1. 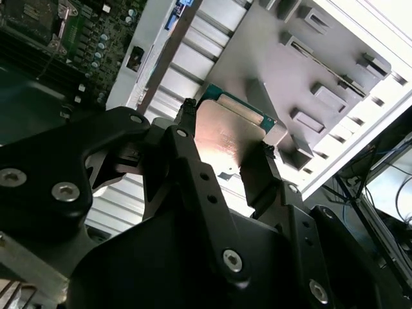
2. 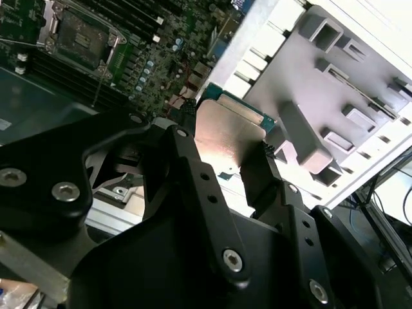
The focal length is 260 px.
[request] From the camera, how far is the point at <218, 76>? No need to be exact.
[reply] Its depth is about 210 mm.
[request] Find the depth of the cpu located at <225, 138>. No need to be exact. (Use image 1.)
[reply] Approximately 147 mm.
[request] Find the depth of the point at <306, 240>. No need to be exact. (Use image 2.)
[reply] 85 mm from the camera.
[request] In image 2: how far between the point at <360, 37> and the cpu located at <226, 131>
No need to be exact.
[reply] About 309 mm, straight-line.
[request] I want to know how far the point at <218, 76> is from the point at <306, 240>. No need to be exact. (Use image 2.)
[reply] Straight line: 157 mm.
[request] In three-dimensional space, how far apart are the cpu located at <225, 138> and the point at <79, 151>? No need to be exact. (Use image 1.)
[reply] roughly 87 mm
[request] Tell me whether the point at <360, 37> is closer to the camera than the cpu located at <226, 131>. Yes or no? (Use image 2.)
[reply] no
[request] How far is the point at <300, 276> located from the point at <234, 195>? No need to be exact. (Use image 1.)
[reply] Roughly 449 mm.
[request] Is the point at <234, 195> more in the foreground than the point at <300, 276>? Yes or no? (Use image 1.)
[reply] no
